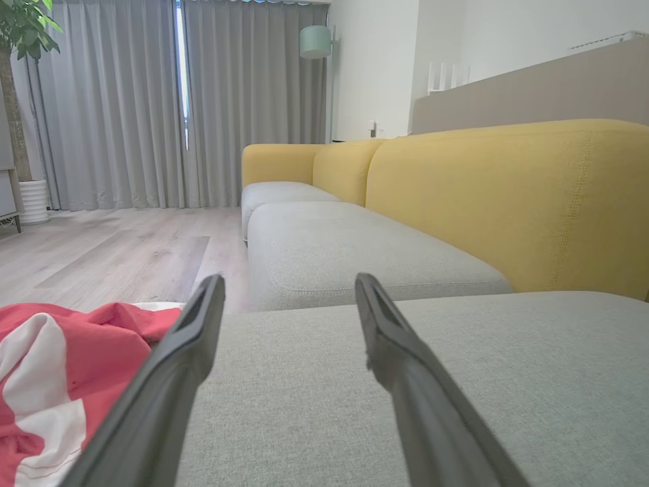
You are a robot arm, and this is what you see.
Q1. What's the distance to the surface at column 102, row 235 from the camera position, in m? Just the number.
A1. 2.273

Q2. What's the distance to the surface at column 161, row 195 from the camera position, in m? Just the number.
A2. 3.453

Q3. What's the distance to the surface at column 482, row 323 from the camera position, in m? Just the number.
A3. 0.441

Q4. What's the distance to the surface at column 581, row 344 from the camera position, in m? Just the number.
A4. 0.404

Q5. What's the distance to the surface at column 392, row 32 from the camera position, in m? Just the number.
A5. 2.109

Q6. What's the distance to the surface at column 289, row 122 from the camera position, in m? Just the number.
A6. 3.629

